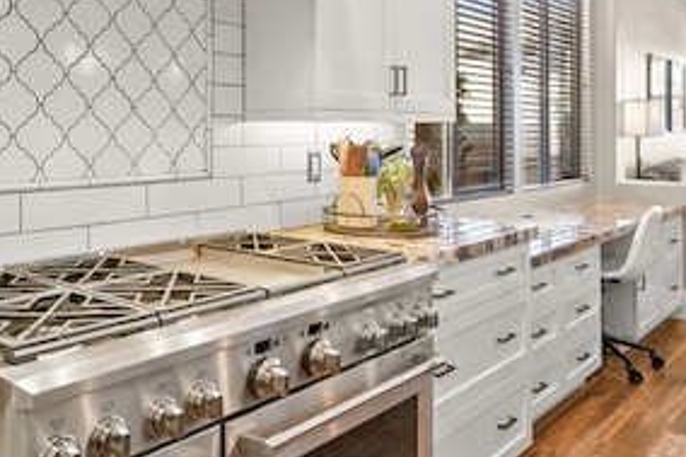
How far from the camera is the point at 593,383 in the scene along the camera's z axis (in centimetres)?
415

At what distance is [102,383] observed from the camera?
1221mm

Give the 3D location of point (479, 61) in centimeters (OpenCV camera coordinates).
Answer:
(75, -94, 410)

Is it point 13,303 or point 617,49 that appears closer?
point 13,303

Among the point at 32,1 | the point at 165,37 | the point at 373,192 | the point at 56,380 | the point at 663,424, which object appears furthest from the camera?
the point at 663,424

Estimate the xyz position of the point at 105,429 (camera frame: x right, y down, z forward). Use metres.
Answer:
(-0.40, 0.33, 1.23)

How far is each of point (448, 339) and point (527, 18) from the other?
2.85 metres

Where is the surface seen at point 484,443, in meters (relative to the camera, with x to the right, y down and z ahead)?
(0.47, 0.73, 2.71)

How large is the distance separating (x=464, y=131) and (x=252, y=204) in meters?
1.78

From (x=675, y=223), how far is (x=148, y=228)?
13.7 ft

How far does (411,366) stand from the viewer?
2067 mm

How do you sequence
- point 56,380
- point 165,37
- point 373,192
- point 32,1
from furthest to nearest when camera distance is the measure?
point 373,192
point 165,37
point 32,1
point 56,380

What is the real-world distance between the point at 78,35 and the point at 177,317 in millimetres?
932

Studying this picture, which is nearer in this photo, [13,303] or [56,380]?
[56,380]

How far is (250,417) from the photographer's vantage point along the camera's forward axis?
1543mm

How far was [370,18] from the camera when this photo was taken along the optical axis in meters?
2.46

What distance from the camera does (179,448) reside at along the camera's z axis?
139 cm

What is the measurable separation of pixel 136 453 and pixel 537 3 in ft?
13.7

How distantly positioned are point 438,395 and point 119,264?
107cm

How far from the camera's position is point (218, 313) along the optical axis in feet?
5.06

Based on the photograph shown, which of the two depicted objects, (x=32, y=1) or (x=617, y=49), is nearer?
(x=32, y=1)

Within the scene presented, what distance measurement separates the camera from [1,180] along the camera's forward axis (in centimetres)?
178

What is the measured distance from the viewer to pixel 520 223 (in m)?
3.63
